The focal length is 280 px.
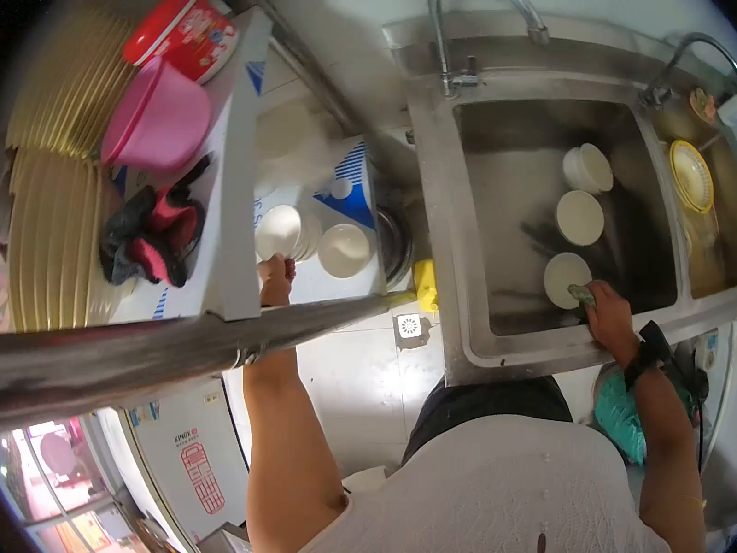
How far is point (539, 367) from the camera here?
1.213ft

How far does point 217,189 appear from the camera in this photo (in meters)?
0.20

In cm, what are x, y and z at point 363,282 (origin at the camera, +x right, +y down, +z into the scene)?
(-1.0, 1.3, 62.2)

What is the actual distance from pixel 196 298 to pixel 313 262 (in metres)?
0.40

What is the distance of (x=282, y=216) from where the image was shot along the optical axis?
0.56 meters

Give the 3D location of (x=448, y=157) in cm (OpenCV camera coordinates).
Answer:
(13.1, -19.9, 43.1)

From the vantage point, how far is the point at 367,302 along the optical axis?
0.48 metres

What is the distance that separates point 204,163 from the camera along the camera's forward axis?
0.687 feet

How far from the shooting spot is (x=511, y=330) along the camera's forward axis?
0.43 metres

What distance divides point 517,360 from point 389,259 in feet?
1.94

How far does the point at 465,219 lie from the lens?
41.8cm

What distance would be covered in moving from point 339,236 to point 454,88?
15.11 inches

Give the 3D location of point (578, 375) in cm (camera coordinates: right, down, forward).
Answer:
(109.6, 51.6, 111.5)

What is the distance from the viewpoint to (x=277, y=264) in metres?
0.51

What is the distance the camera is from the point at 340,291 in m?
0.60
